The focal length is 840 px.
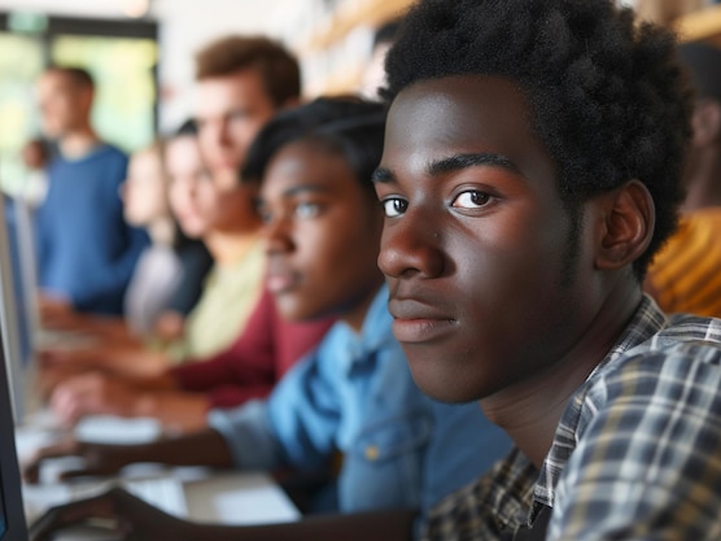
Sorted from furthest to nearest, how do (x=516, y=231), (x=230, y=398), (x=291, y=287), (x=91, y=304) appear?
(x=91, y=304) > (x=230, y=398) > (x=291, y=287) > (x=516, y=231)

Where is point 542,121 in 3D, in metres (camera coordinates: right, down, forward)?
(0.13, -0.11, 0.61)

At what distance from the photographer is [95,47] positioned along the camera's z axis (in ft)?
12.9

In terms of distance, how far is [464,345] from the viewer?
62cm

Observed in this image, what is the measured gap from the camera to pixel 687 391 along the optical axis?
45 cm

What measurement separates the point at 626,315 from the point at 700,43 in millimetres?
1291

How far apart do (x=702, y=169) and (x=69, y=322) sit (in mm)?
2063

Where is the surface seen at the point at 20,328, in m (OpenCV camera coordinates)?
(-0.66, 0.11, 1.63)

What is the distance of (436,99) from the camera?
2.08ft

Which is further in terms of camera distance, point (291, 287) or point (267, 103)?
point (267, 103)

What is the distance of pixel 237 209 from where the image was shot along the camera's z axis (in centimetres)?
220

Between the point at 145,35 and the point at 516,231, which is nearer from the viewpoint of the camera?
the point at 516,231

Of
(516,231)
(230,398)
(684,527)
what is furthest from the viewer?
(230,398)

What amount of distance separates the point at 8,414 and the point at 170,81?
4.71 m

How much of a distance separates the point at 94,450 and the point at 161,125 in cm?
313

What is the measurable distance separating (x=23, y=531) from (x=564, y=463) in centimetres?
52

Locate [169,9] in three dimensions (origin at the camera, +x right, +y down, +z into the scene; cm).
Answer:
(-118, -161, 519)

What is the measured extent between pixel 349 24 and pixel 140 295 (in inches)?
55.7

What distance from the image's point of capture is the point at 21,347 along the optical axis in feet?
5.25

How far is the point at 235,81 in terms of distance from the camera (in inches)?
84.6

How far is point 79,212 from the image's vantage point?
11.8 feet

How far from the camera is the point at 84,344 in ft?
8.86

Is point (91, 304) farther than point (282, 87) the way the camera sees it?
Yes
